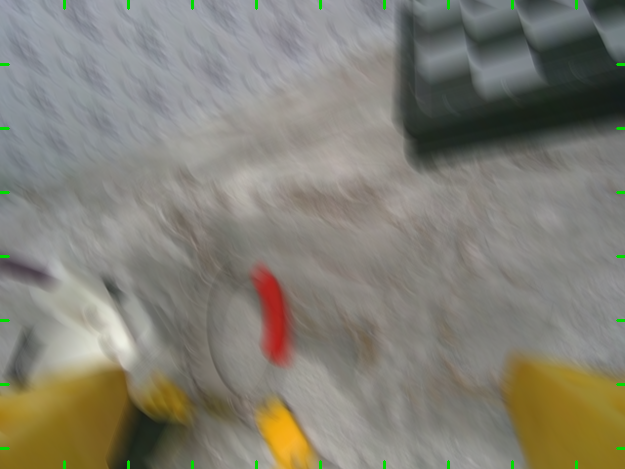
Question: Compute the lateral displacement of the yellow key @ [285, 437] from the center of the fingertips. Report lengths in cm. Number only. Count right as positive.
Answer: -1.8

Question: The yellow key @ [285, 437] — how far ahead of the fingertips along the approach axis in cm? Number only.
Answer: 9.0

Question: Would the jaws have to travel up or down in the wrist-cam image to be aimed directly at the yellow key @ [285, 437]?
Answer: down

